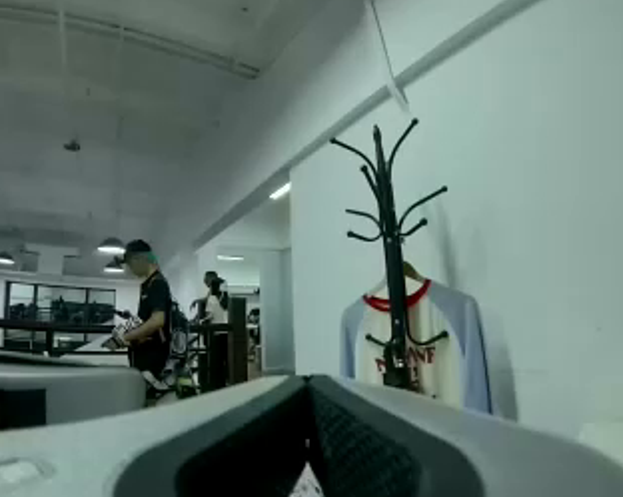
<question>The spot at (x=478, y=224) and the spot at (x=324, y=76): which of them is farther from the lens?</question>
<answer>spot at (x=324, y=76)</answer>
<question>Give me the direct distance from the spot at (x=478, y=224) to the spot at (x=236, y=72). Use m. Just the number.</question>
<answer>2.78</answer>
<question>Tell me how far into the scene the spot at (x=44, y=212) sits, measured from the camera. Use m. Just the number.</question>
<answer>5.17</answer>
